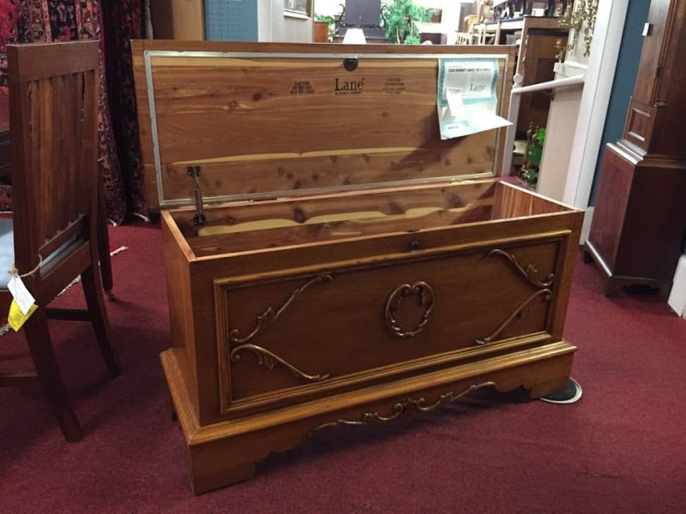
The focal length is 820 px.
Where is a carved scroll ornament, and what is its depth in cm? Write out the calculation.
Pixel: (406, 408)
Edge pixels: (312, 432), (494, 384)
Size in pixels = √((494 − 312)² + (432 − 384)²) = 188 px
Actual size ≈ 52.1 cm
Depth = focal length × actual size / size in pixels = 820 × 52.1 / 188 = 227.2 cm
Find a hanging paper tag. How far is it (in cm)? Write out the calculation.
Pixel: (467, 96)
Edge pixels: (466, 134), (469, 57)
Size in pixels = √((469 − 466)² + (134 − 57)²) = 77 px
Actual size ≈ 23.7 cm
Depth = focal length × actual size / size in pixels = 820 × 23.7 / 77 = 252.4 cm
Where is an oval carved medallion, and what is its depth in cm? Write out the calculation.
Pixel: (398, 299)
Edge pixels: (392, 333), (425, 283)
Size in pixels = √((425 − 392)² + (333 − 283)²) = 60 px
Actual size ≈ 16.1 cm
Depth = focal length × actual size / size in pixels = 820 × 16.1 / 60 = 220.0 cm
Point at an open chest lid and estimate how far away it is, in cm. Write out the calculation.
Pixel: (302, 117)
Edge pixels: (140, 120), (505, 115)
Size in pixels = √((505 − 140)² + (120 − 115)²) = 365 px
Actual size ≈ 103.6 cm
Depth = focal length × actual size / size in pixels = 820 × 103.6 / 365 = 232.7 cm
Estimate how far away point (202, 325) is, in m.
1.957
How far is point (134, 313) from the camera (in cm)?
301.7
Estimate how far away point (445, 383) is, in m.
2.299
